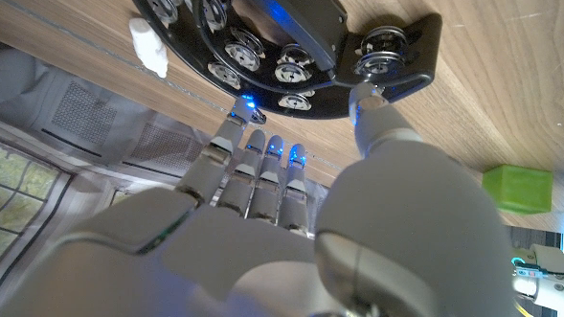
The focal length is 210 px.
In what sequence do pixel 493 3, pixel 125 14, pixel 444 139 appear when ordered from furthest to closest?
pixel 444 139
pixel 125 14
pixel 493 3

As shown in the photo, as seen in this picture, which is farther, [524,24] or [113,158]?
[113,158]

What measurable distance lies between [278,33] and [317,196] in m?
0.731

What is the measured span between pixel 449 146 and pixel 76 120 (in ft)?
2.616

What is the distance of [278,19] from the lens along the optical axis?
145 millimetres

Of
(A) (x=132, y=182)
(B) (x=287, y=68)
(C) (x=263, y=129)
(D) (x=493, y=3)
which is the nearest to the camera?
(D) (x=493, y=3)

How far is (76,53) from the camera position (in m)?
0.409

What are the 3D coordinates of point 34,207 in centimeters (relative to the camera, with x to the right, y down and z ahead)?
(-54.4, 10.0, 46.3)

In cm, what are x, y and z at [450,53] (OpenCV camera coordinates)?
(14.2, -8.1, 18.3)

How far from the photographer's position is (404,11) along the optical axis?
0.537 feet

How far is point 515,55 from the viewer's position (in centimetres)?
16.9

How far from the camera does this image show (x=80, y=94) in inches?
21.27

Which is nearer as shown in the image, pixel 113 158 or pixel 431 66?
pixel 431 66

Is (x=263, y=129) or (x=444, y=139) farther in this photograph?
(x=263, y=129)

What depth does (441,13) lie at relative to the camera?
0.516 ft

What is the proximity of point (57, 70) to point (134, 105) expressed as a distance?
16.0 cm

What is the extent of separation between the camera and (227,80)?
25.7 centimetres

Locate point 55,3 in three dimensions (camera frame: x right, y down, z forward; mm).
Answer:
(-294, -185, 284)

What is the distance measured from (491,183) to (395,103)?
231 millimetres

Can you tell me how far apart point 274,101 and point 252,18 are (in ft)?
0.275

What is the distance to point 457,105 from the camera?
237 mm

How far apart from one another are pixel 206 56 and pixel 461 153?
0.383 m

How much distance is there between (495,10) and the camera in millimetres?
146
